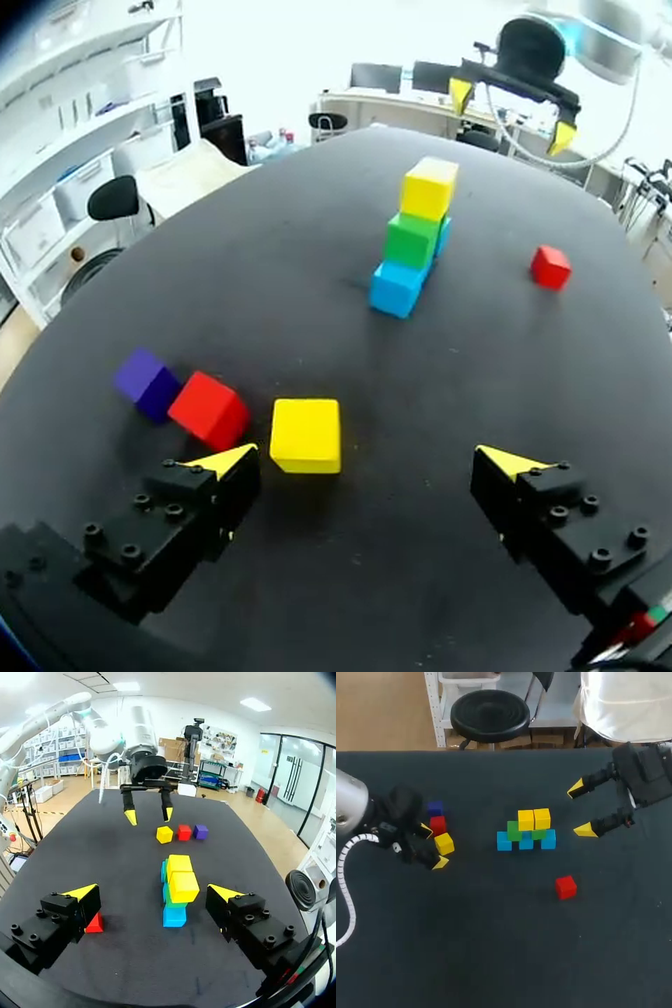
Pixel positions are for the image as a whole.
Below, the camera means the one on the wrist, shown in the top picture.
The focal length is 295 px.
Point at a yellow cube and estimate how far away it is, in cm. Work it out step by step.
Location: (305, 435)
Edges: (270, 436), (341, 436)
Size in pixels = 341 − 270 = 71 px
Actual size ≈ 3.2 cm
Distance = focal length × actual size / size in pixels = 295 × 3.2 / 71 = 13.3 cm
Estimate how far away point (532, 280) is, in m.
0.259
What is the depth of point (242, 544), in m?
0.116
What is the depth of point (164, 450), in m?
0.141
